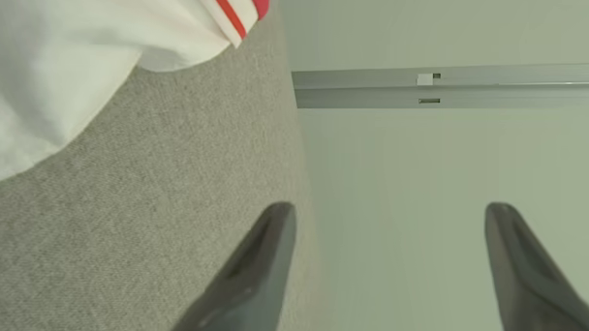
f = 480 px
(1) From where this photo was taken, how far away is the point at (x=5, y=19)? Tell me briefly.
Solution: From the lens, the point at (x=5, y=19) is about 0.128 m away.
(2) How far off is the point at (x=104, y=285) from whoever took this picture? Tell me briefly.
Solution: The camera sees the point at (x=104, y=285) at a depth of 0.199 m.
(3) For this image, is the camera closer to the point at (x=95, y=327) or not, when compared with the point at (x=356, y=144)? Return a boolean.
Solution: true
